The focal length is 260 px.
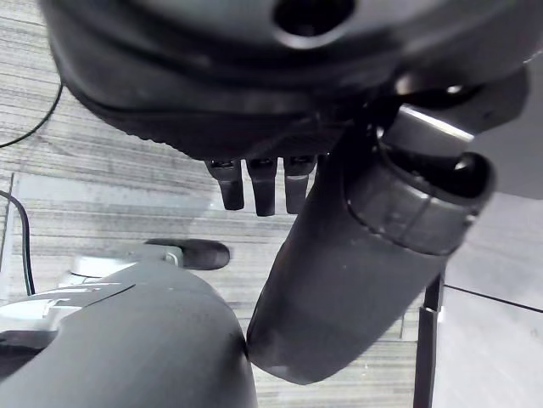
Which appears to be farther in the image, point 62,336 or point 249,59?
point 62,336

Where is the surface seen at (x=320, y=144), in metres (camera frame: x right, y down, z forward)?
(0.011, -0.020, 0.076)

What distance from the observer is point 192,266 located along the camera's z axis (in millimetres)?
582

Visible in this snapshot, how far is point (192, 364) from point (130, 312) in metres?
0.045

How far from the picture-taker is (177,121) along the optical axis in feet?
0.201

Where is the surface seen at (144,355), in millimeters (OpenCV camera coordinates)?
(-53, 53, 97)

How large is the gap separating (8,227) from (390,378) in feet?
3.302

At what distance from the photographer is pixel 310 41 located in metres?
0.042

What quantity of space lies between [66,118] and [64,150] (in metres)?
0.067

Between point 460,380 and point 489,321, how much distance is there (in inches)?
7.00

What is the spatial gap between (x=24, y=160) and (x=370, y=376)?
97.9cm

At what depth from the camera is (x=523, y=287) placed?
1.746 ft

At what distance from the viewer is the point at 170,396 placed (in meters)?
0.085

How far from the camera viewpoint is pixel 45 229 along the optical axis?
0.532m

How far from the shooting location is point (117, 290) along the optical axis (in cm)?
16.3

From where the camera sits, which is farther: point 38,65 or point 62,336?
point 38,65

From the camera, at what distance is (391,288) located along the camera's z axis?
0.058m

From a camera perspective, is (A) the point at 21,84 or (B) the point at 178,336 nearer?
(B) the point at 178,336

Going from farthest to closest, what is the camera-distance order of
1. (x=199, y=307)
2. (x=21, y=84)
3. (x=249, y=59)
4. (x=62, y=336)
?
(x=21, y=84)
(x=199, y=307)
(x=62, y=336)
(x=249, y=59)

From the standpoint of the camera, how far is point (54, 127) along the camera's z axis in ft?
1.742

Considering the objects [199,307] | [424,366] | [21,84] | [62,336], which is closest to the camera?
[62,336]

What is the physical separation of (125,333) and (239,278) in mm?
528

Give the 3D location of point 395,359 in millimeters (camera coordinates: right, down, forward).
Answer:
(321, 420, 744)
